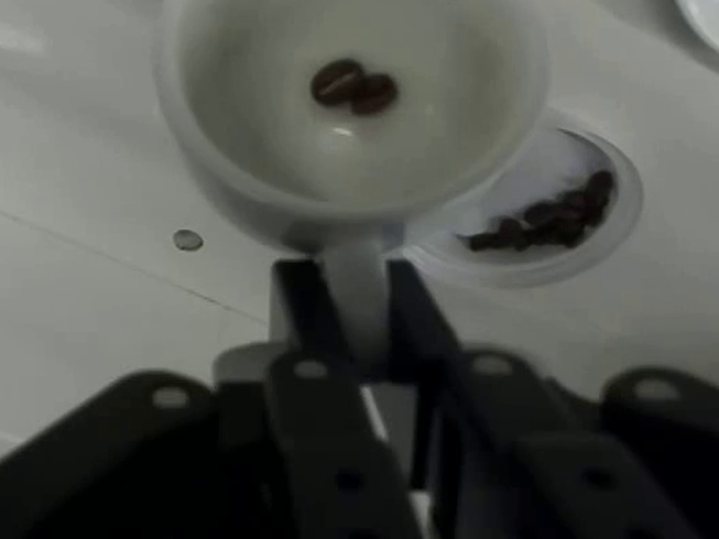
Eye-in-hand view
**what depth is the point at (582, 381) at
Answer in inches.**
20.3 inches

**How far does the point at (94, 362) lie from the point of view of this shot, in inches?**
19.7 inches

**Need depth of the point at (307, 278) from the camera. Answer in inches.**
6.2 inches

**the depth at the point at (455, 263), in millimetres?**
426 millimetres

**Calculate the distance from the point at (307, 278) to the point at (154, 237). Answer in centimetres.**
28.8 centimetres

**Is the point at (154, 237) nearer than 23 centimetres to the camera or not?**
No

